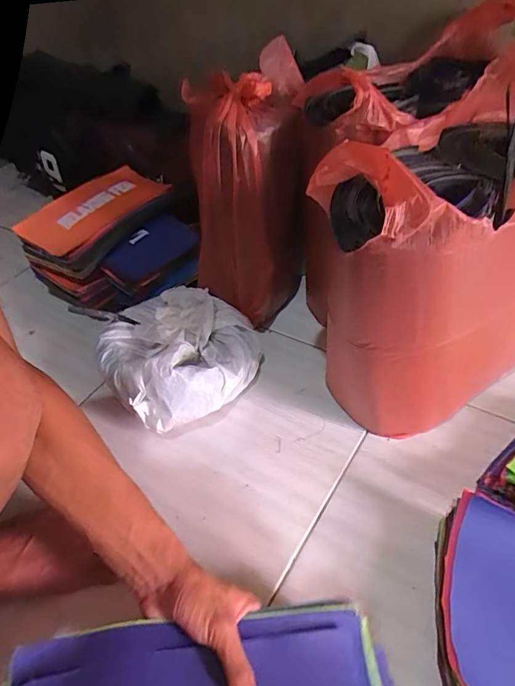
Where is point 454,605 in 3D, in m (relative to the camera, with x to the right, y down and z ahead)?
(0.188, 0.251, 0.437)

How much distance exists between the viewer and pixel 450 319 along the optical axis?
0.440 m

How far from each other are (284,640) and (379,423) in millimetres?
283

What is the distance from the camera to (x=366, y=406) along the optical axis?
0.578 meters

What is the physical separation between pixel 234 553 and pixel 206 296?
1.229ft

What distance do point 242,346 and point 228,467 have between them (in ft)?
0.588

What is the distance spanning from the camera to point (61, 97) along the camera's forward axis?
1136 mm

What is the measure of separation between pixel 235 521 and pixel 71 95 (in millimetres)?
1103

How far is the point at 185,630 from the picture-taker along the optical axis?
0.382 meters

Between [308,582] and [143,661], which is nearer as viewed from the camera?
[143,661]

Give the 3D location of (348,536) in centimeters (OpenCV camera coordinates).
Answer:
(10.6, 22.6, 53.4)

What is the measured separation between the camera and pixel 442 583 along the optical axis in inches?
17.96

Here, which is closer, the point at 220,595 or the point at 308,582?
the point at 220,595

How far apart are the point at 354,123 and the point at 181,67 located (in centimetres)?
81.3

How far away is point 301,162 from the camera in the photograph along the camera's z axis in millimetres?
611

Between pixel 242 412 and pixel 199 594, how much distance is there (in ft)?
1.012

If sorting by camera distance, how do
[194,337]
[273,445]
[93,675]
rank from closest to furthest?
[93,675]
[273,445]
[194,337]

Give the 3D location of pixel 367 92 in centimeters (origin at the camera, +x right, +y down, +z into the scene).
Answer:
(12.3, -28.0, 51.1)

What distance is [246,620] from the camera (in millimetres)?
406

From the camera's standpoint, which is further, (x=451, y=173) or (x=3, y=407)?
(x=451, y=173)

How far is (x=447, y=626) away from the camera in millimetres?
427

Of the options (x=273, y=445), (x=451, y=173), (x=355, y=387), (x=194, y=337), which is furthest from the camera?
(x=194, y=337)

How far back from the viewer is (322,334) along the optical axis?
0.775m
